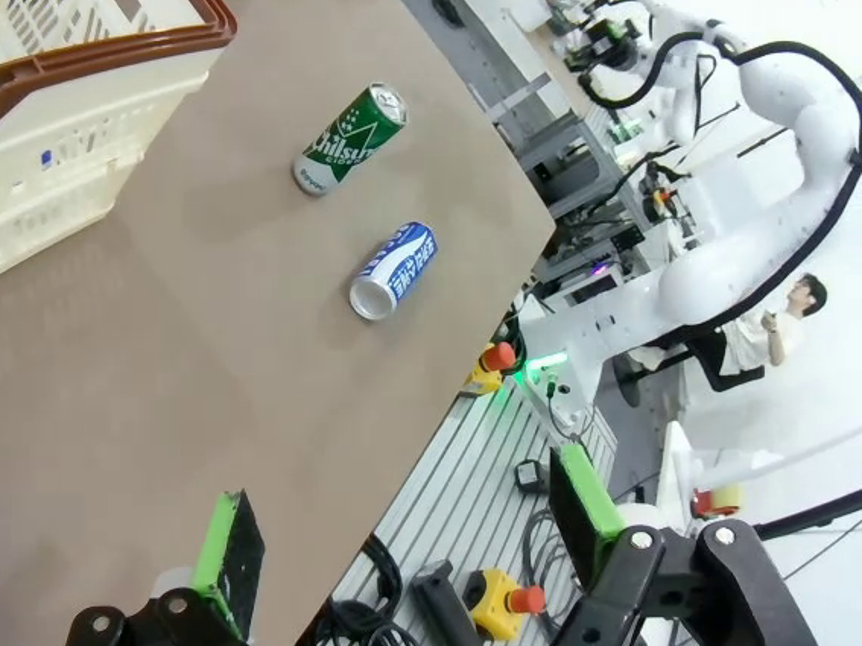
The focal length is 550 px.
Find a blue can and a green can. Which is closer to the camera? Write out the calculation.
Blue can: at (397, 265), depth ~ 54.7 cm
Green can: at (377, 113), depth ~ 46.7 cm
Comparison: 46.7 < 54.7
Closer: green can
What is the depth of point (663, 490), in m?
0.985
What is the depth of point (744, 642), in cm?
6.6
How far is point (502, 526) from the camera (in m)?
0.771
